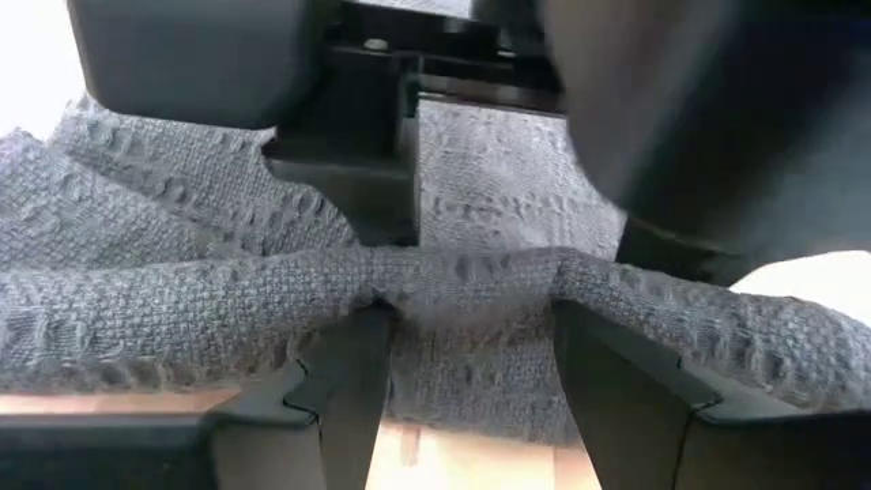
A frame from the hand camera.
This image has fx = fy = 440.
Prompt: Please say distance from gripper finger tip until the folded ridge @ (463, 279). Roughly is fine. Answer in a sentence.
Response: Right now, the folded ridge @ (463, 279) is 1 centimeter from the gripper tips.

